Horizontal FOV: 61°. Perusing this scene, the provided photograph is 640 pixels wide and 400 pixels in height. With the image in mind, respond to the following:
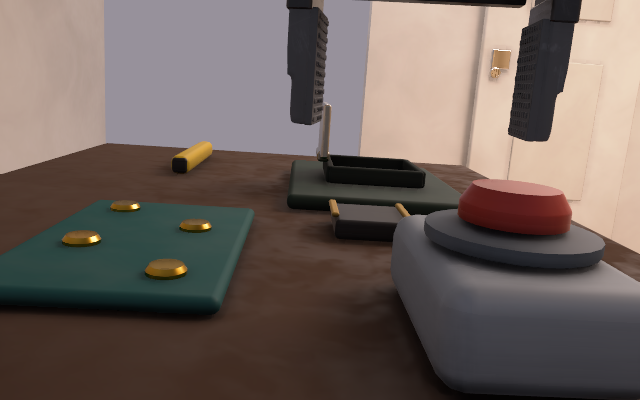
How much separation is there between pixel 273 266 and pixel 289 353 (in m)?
0.113

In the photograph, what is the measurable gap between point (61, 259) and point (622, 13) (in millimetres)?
3146

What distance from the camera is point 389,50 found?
2.859 meters

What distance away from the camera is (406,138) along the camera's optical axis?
116.40 inches

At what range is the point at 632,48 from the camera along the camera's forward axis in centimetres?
281.2

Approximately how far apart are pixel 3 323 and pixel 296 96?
0.542ft

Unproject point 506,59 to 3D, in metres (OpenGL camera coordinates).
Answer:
(0.951, 0.717, -2.786)

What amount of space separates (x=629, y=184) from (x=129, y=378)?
11.047 feet

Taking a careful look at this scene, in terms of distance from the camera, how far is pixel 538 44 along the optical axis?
234 mm

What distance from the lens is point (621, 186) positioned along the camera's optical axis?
304.9 centimetres

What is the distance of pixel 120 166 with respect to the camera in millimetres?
669

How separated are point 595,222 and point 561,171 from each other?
1.187ft

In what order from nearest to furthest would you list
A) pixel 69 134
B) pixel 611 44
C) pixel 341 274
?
1. pixel 341 274
2. pixel 69 134
3. pixel 611 44

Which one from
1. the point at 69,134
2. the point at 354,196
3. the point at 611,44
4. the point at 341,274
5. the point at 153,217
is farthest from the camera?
the point at 611,44

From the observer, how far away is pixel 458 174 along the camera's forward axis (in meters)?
0.799

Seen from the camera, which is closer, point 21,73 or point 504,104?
point 21,73

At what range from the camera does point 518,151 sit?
289.1 cm

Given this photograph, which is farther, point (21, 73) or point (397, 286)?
point (21, 73)

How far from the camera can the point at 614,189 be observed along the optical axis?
2.963 meters

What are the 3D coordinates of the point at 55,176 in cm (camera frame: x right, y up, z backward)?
(-28.1, 2.5, -58.0)

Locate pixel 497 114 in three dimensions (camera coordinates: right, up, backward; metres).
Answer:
(0.929, 0.448, -2.860)

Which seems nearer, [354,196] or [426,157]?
[354,196]
